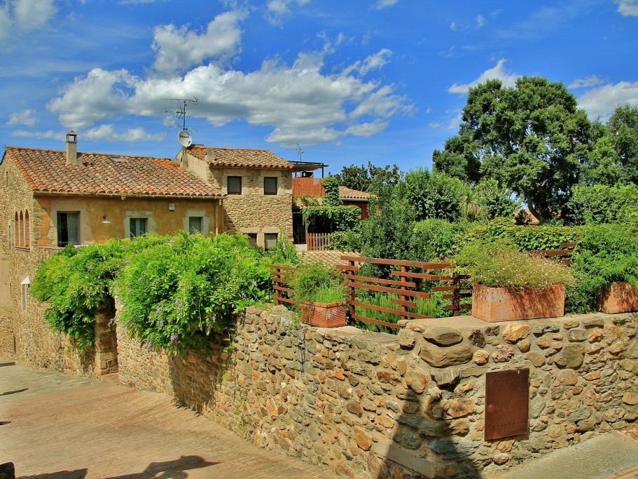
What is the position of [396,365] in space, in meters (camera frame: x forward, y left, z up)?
(5.27, -0.85, -1.38)

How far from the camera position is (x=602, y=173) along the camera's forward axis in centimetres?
2922

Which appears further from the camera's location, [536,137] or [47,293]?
[536,137]

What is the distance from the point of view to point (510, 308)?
17.6ft

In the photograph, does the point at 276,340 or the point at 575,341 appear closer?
the point at 575,341

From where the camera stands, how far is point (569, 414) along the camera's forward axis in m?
5.54

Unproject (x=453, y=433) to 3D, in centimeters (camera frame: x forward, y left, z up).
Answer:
(495, -139, -201)

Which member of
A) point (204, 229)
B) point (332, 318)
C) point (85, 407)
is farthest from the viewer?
point (204, 229)

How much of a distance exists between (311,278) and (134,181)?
15692 millimetres

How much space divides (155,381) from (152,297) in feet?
13.0

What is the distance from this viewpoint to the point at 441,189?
80.3 ft

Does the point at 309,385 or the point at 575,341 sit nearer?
the point at 575,341

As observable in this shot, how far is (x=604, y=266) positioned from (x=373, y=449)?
363cm

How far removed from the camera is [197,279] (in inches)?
312

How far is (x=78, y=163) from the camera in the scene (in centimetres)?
2058

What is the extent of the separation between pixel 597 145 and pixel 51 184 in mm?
29531

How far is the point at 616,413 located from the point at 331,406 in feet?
11.5

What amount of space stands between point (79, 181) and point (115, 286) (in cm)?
856

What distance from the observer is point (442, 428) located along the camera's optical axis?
4.93m

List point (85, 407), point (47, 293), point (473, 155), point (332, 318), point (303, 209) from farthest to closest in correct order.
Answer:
point (473, 155) → point (303, 209) → point (47, 293) → point (85, 407) → point (332, 318)

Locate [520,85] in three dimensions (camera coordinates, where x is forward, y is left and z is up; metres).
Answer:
(31.96, -13.48, 10.29)

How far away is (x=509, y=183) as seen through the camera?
1208 inches

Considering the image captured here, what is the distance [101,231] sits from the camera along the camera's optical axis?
762 inches
